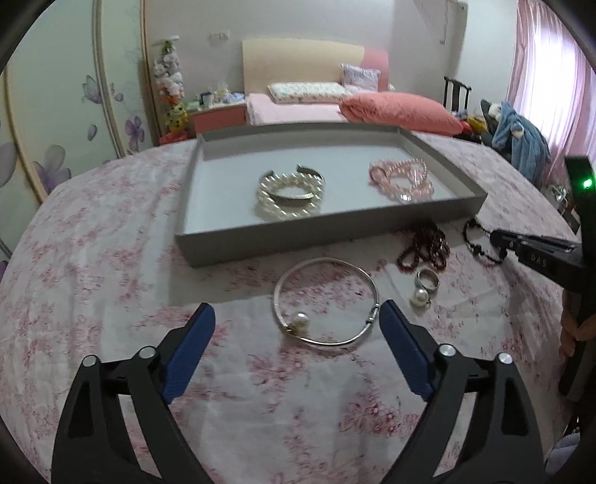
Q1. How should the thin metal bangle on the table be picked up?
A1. Grip its band gently so that it doesn't bend, and avoid squeezing the bead on it.

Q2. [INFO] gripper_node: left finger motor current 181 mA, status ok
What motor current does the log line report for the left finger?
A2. 181 mA

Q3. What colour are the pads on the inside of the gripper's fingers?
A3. Dark blue

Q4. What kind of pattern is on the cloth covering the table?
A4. A floral pattern

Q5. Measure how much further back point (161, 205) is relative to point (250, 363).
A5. 0.098 metres

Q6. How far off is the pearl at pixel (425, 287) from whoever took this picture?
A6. 0.155 metres

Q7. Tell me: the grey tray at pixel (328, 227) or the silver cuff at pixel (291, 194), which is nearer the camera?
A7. the grey tray

